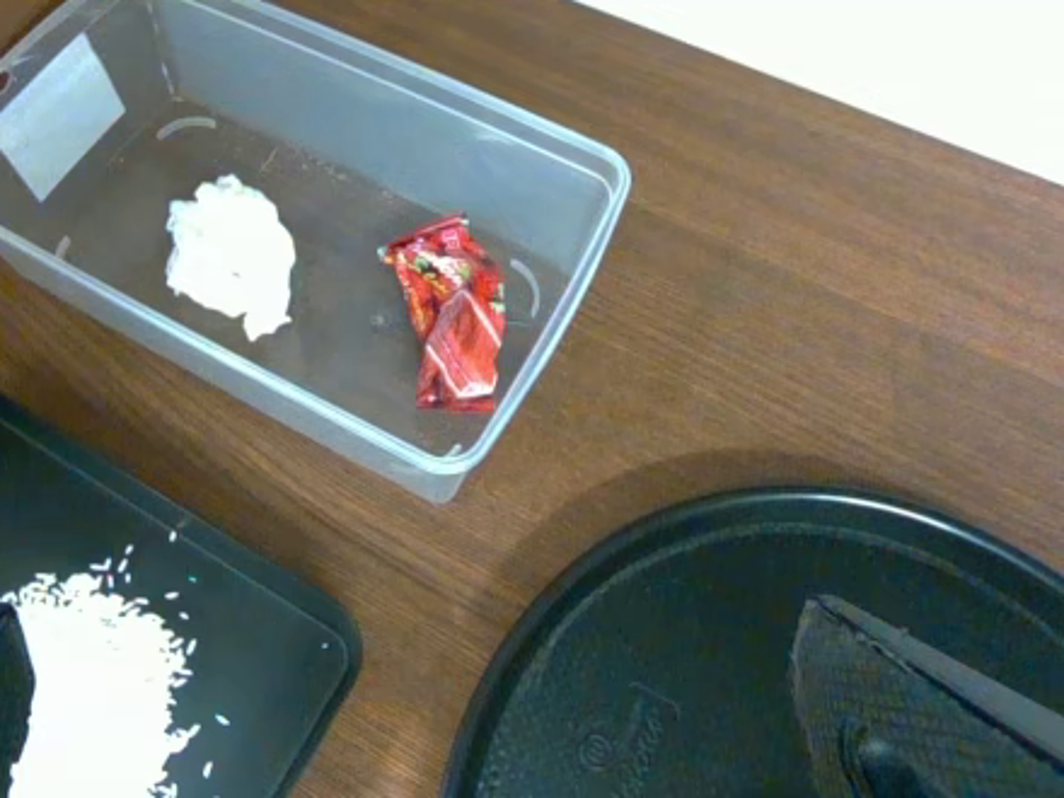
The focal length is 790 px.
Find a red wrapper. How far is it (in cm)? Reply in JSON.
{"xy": [446, 269], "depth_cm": 42.8}
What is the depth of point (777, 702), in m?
0.362
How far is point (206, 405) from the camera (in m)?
0.431
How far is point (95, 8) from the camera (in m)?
0.428
